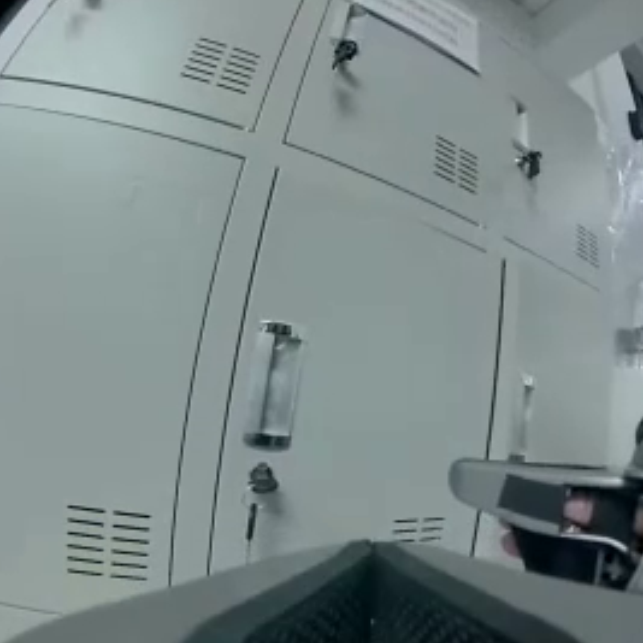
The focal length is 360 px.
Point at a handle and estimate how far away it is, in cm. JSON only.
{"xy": [278, 347], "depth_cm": 30.8}
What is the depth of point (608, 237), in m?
0.589
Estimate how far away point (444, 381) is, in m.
0.387
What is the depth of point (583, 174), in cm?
56.9
